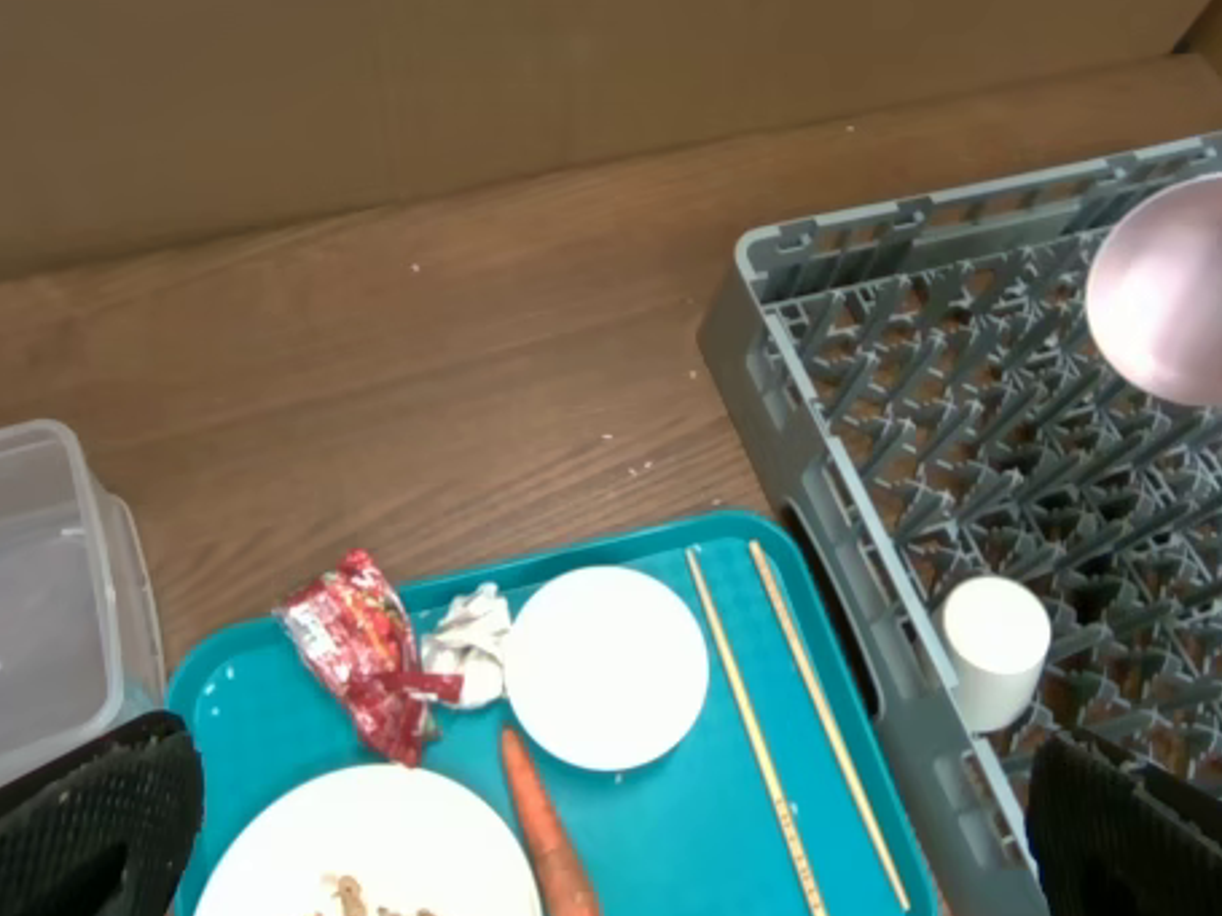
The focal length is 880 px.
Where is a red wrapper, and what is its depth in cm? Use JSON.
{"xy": [342, 613], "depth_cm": 53.1}
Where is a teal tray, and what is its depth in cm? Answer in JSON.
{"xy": [672, 826], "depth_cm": 52.0}
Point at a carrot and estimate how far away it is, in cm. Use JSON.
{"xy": [565, 871], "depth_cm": 48.4}
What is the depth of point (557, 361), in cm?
66.4
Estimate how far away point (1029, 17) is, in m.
0.782
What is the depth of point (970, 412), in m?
0.604
